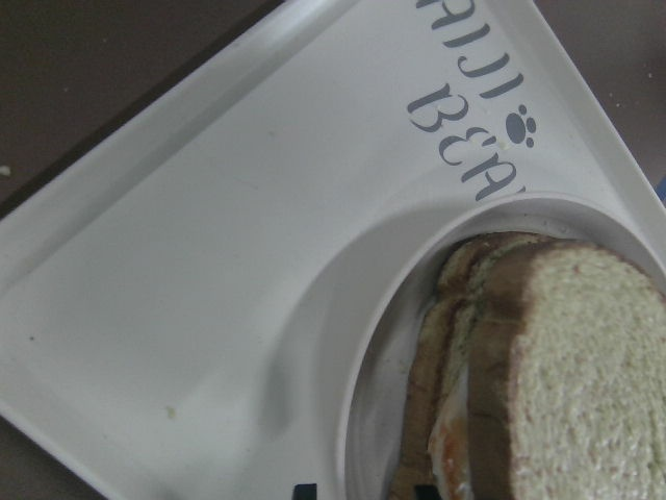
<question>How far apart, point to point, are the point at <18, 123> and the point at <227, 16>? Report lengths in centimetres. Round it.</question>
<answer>My estimate is 8 cm.</answer>
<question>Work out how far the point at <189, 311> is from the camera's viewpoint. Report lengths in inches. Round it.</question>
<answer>Maybe 7 in.</answer>
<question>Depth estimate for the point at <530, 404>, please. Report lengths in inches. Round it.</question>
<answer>Estimated at 6 in.</answer>
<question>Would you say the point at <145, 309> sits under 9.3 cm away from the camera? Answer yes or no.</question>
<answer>No.</answer>
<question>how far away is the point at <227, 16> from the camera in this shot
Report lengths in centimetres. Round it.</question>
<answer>Roughly 18 cm from the viewpoint.</answer>
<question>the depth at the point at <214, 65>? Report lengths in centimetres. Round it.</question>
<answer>It's about 18 cm away.</answer>
